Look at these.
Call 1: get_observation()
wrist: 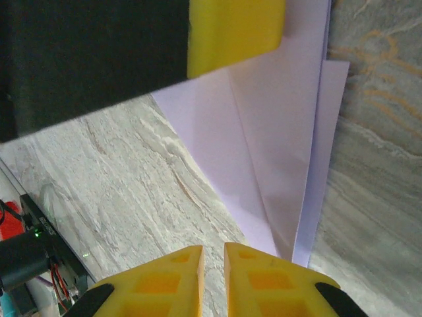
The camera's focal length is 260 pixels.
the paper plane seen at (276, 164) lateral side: right
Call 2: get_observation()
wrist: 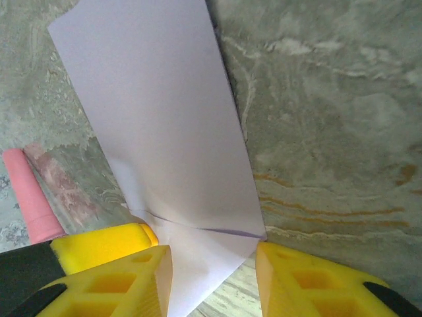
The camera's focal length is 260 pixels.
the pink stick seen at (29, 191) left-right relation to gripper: left
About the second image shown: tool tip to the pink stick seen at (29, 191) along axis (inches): 7
